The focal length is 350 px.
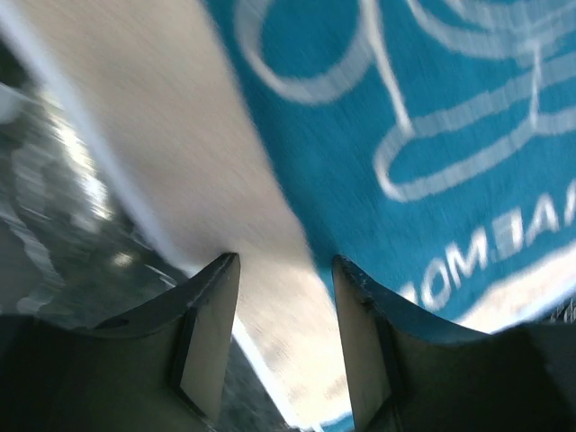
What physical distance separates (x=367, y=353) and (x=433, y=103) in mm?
116

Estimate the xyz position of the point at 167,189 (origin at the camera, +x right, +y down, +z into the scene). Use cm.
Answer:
(-4.7, -1.2, 13.5)

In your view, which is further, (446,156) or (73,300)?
(446,156)

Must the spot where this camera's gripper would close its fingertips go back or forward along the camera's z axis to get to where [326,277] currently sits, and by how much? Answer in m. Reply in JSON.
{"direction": "forward", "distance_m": 0.032}

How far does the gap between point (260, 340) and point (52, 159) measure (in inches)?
5.05

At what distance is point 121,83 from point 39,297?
0.299 feet

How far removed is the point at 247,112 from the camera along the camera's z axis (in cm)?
13.1

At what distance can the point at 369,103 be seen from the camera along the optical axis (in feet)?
0.472

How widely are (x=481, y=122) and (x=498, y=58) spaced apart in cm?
2.8

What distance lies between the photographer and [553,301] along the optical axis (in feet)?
0.864

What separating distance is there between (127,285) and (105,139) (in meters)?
0.063

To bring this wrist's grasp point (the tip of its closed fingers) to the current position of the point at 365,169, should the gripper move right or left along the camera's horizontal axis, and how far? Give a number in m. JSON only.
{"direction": "right", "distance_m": 0.036}

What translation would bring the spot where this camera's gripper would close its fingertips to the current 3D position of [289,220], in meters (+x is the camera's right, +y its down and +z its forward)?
(0.002, -0.019, 0.010)

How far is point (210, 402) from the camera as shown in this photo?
0.335ft

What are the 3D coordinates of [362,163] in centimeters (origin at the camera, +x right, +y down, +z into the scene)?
(3.2, -2.5, 15.6)

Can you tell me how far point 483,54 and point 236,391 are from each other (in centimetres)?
21.2

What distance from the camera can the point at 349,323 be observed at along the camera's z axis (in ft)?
0.366

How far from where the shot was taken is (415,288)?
8.12 inches

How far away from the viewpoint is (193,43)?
0.115 metres

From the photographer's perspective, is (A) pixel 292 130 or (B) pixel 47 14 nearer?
(B) pixel 47 14

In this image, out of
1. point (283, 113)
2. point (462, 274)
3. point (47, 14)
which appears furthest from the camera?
point (462, 274)

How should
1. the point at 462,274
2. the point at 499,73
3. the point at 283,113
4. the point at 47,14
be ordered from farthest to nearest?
the point at 462,274 > the point at 499,73 > the point at 283,113 > the point at 47,14

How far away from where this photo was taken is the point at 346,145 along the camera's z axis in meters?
0.150

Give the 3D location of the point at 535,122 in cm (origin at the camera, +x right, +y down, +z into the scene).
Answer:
(12.5, -4.9, 17.6)

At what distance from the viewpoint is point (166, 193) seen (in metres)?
0.136

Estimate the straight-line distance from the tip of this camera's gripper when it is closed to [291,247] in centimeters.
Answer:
1.8

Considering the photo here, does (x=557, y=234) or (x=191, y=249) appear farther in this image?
(x=557, y=234)
